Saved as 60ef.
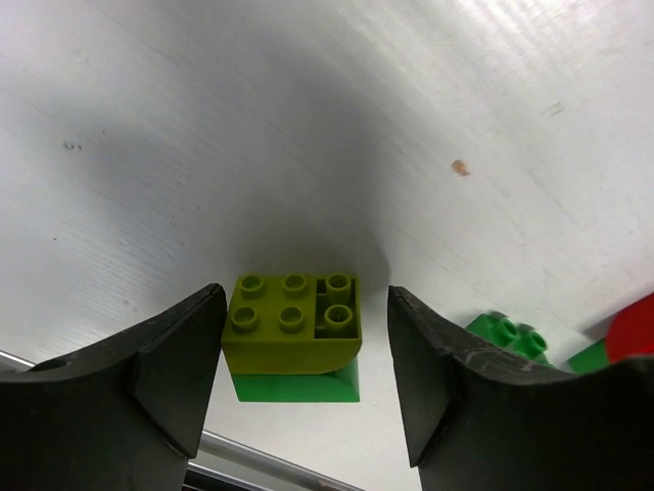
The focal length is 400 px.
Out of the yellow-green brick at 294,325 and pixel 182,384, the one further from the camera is the yellow-green brick at 294,325.
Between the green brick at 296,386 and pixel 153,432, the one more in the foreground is pixel 153,432.
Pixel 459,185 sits 129 mm from the camera.
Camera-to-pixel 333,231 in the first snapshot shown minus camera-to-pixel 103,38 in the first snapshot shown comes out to 38 mm.
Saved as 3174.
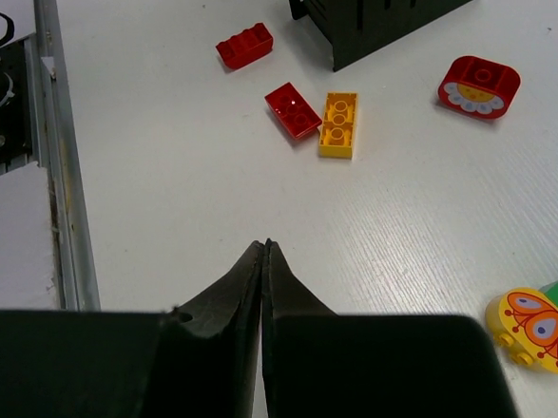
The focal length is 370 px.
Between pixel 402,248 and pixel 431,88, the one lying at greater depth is pixel 431,88.
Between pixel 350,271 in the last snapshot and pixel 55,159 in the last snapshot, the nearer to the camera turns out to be pixel 350,271 in the last snapshot.
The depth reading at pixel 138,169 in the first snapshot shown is 129 mm.
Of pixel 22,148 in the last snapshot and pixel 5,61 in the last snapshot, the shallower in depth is pixel 22,148 in the last snapshot.
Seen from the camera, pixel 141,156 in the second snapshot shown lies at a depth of 424 mm.
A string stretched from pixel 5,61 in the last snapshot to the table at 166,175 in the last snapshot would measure 340 mm.
